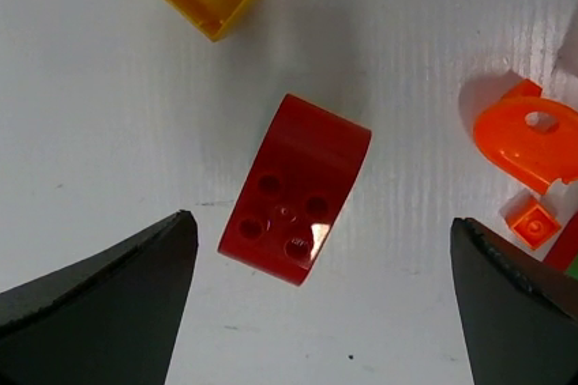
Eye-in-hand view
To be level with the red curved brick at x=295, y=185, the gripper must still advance 0.8 inches.
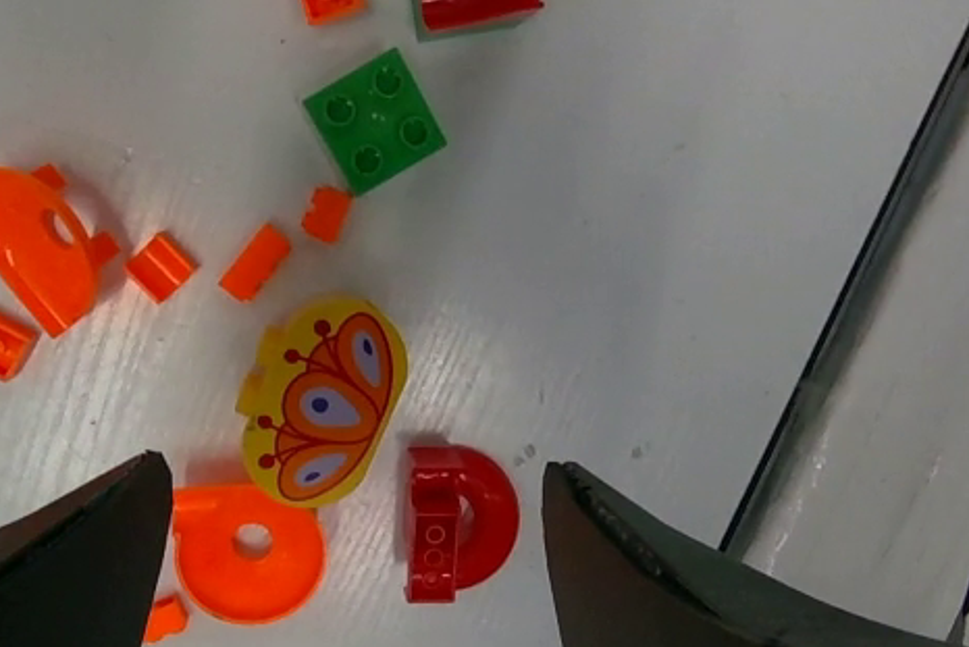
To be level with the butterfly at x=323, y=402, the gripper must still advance 2.5 inches.
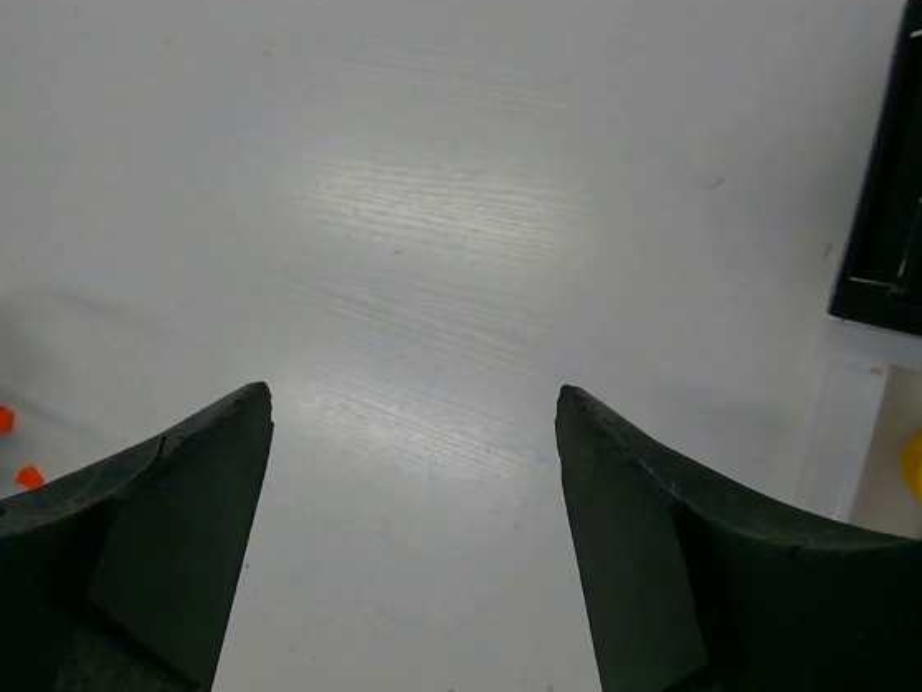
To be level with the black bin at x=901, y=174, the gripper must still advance 4.2 inches.
